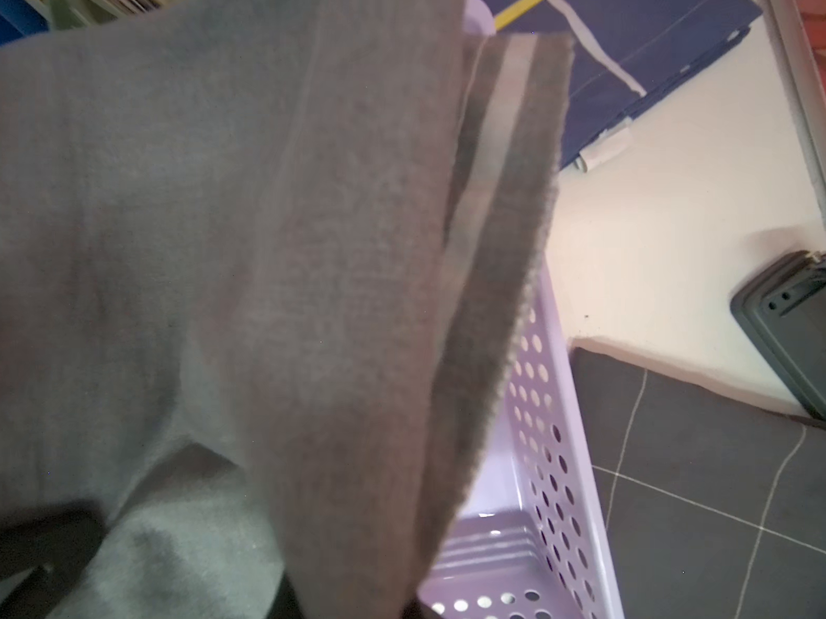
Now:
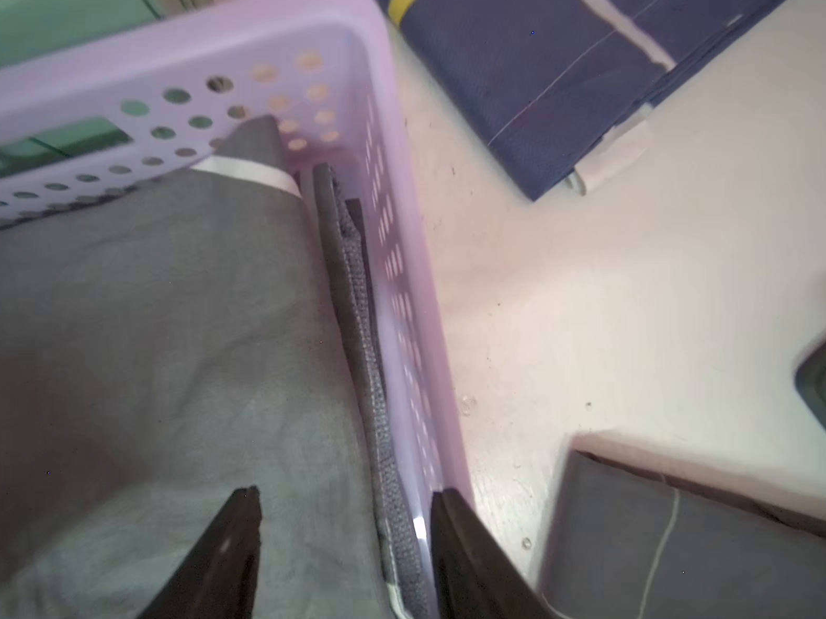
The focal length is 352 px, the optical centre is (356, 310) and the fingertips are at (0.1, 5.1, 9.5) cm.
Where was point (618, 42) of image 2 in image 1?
[609, 77]
